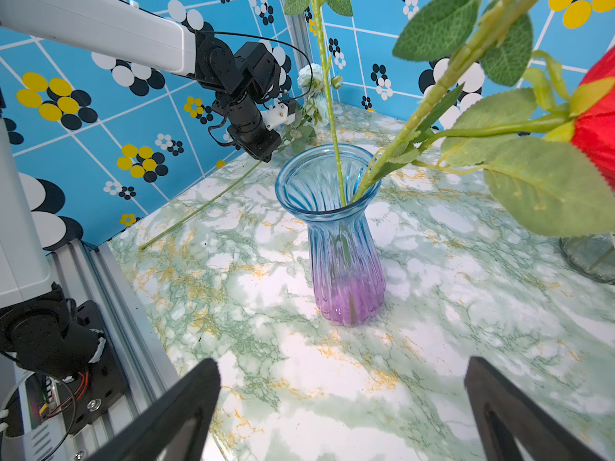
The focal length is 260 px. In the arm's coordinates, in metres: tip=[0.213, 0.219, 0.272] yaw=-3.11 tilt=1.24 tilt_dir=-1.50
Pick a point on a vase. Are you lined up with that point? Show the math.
Vase: pixel (345, 247)
Where the gripper would land, going straight down: (362, 452)
Gap right in the image ≈ -0.003 m
Gap up in the image ≈ 0.140 m
Image right, in the arm's axes = (cos(yaw), sin(yaw)) = (cos(-3.11), sin(-3.11)) = (-1.000, -0.032)
Image up, in the arm's axes = (-sin(yaw), cos(yaw)) = (0.032, -1.000)
Move = gap right × image right + gap up × image up = -0.003 × (-1.000, -0.032) + 0.140 × (0.032, -1.000) = (0.007, -0.140) m
Goal = tip + move = (0.213, 0.219) + (0.007, -0.140) = (0.220, 0.079) m
Distance to move = √(0.007² + (-0.140)²) = 0.140 m
Lined up (within 0.02 m)? 0.140 ≥ 0.02, so no
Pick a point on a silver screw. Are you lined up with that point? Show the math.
Silver screw: pixel (92, 405)
Where the gripper would land, going straight down: (362, 452)
Gap right in the image ≈ -0.349 m
Gap up in the image ≈ 0.045 m
Image right, in the arm's axes = (cos(yaw), sin(yaw)) = (cos(-3.11), sin(-3.11)) = (-1.000, -0.032)
Image up, in the arm's axes = (-sin(yaw), cos(yaw)) = (0.032, -1.000)
Move = gap right × image right + gap up × image up = -0.349 × (-1.000, -0.032) + 0.045 × (0.032, -1.000) = (0.350, -0.034) m
Goal = tip + move = (0.213, 0.219) + (0.350, -0.034) = (0.563, 0.185) m
Distance to move = √(0.350² + (-0.034)²) = 0.352 m
Lined up (within 0.02 m)? 0.352 ≥ 0.02, so no
